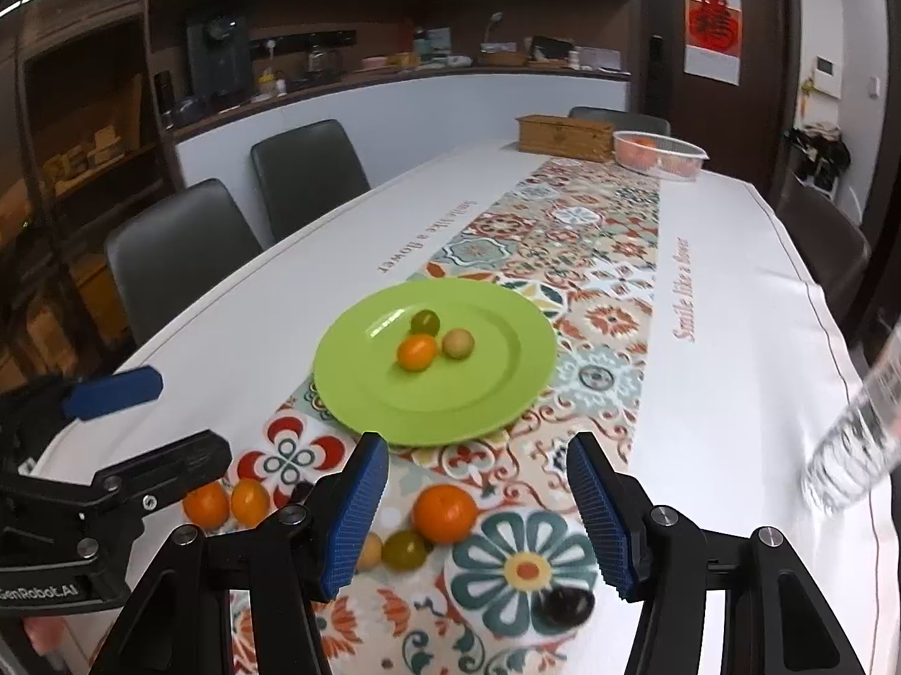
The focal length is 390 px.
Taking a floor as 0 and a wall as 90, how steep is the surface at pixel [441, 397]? Approximately 1°
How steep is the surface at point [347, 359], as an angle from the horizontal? Approximately 21°
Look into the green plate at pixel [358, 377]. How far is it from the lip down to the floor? Approximately 0.016 m
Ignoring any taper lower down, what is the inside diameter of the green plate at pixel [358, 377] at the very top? Approximately 0.195 m
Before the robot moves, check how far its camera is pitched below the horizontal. Approximately 39°
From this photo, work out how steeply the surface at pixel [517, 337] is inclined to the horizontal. Approximately 23°
